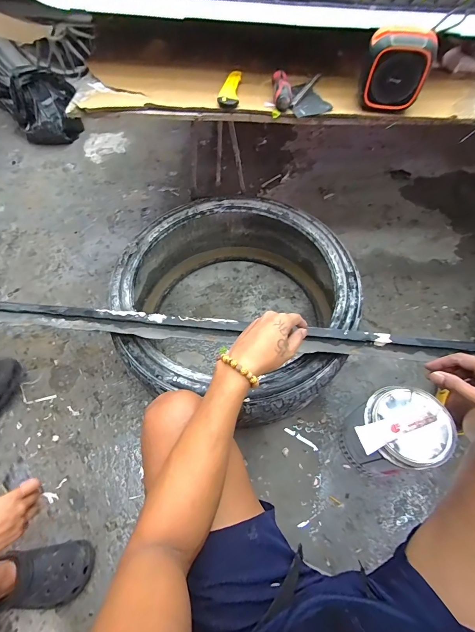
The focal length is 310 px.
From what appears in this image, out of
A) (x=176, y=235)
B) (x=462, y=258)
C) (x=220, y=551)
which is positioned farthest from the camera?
(x=462, y=258)

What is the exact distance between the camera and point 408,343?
25.33 inches

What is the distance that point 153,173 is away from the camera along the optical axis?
1317mm

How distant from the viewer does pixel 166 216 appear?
0.869 meters

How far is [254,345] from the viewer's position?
0.414m

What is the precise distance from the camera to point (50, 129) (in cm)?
136.1

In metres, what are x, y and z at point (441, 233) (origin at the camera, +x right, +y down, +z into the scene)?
(0.733, -0.297, 1.111)

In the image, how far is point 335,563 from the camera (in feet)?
2.238

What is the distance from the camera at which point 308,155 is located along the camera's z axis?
131.6cm

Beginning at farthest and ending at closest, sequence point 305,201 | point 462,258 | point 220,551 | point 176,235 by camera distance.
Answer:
point 305,201
point 462,258
point 176,235
point 220,551

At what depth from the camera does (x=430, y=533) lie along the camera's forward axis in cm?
41.9

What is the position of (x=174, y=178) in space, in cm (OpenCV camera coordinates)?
(-26.9, -58.9, 131.1)

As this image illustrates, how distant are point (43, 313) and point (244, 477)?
0.559 metres

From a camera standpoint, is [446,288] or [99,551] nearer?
[99,551]

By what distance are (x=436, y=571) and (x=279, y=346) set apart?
353mm

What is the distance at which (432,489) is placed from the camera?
2.401 feet

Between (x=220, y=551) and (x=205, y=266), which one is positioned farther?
(x=205, y=266)

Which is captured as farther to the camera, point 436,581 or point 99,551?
point 99,551

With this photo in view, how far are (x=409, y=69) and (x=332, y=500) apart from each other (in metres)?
0.876

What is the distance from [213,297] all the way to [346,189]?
0.705 m

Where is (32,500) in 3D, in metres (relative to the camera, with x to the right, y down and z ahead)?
(-0.365, 0.329, 0.546)

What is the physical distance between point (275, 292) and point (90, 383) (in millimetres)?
630

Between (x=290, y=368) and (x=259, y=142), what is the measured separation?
1.126 meters
